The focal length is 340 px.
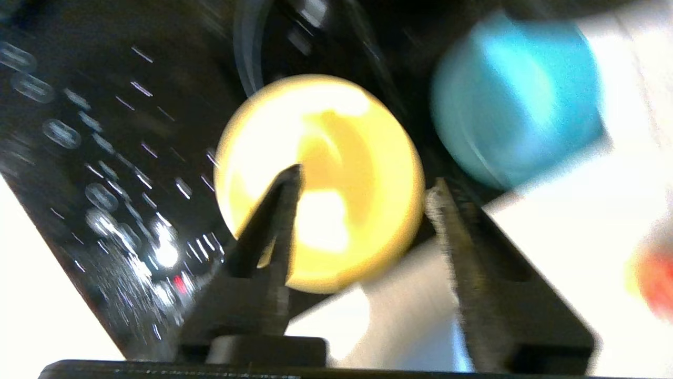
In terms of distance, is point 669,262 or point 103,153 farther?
point 669,262

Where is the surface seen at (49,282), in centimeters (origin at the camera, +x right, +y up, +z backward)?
(-19.3, -5.9, -22.8)

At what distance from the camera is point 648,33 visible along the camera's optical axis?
295 millimetres

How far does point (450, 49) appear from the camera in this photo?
0.27 m

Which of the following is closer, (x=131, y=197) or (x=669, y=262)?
(x=131, y=197)

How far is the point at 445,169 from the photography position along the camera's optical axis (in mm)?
280

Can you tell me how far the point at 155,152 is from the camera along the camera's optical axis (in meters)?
0.23

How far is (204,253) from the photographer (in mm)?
243

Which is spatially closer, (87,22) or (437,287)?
(87,22)

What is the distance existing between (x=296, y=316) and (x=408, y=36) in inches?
9.29

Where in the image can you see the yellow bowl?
(320,179)

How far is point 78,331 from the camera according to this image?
0.771 feet

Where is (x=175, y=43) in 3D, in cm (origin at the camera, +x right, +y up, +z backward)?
(-10.7, 10.1, -22.7)

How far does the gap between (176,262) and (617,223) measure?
38.9 cm

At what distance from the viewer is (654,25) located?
29.0cm

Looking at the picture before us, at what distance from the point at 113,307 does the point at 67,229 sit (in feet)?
0.20

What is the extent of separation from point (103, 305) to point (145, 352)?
4.5 centimetres

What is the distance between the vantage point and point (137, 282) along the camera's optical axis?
23.8 centimetres
